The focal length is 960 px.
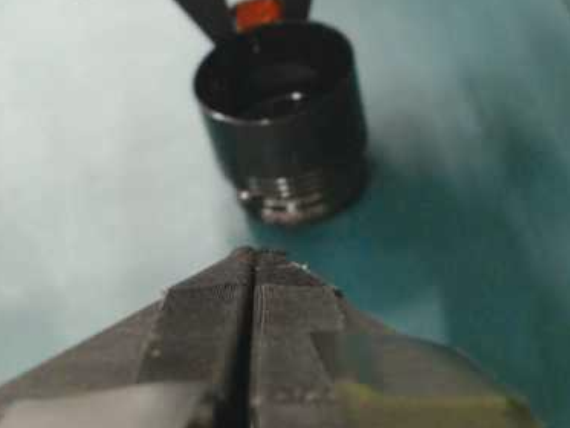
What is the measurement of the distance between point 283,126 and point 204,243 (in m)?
0.10

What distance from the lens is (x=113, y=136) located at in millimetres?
527

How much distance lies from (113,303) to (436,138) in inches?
6.82

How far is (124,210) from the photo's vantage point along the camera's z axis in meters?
0.49

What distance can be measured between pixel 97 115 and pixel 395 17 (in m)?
0.17

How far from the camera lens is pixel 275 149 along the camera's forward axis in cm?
39.0

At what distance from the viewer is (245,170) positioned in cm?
40.7

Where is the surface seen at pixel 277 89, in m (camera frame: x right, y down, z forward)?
(-0.003, -0.057, 0.442)

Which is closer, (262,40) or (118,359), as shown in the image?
(118,359)

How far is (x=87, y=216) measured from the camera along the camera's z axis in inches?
19.30

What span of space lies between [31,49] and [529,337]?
0.37m

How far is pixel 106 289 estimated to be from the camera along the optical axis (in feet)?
1.49

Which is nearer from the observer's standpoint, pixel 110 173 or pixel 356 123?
pixel 356 123

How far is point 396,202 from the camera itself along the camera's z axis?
446mm

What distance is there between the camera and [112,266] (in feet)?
1.52

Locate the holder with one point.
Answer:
(283, 123)

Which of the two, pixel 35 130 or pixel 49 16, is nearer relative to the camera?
pixel 35 130

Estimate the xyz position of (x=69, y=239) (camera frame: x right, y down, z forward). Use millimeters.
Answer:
(-108, 13, 483)
